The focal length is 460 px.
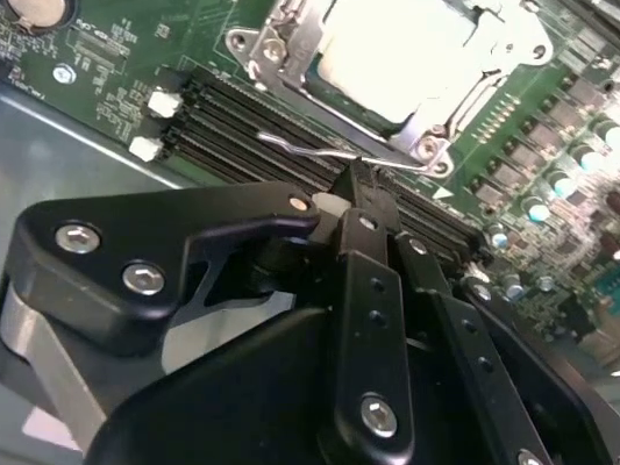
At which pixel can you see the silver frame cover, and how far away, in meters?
(491, 20), 0.151 meters

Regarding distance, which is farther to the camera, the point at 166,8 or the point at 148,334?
the point at 166,8

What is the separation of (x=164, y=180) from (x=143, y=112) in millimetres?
29

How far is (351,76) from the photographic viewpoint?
0.163 meters

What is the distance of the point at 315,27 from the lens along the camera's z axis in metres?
0.155

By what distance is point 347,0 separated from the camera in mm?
149

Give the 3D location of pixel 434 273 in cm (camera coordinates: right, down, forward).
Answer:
(3.1, 1.0, 11.2)

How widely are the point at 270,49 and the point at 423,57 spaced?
5.4 centimetres

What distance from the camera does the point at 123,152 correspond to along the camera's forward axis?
0.629 ft

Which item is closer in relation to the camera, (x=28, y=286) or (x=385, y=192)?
(x=28, y=286)

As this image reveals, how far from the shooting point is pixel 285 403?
0.067 m

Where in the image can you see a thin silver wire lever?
(341, 155)

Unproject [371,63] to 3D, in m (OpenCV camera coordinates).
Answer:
(0.022, -0.060, 0.160)

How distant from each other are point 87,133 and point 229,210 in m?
0.123

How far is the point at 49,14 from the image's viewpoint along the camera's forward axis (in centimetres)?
16.0

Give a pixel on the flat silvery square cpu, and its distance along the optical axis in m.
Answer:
(398, 36), 0.154 m

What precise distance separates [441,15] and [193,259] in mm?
120

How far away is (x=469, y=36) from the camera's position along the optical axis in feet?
0.503

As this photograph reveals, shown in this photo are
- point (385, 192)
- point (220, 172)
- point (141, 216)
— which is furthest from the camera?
point (220, 172)

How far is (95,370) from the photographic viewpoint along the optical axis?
67 mm
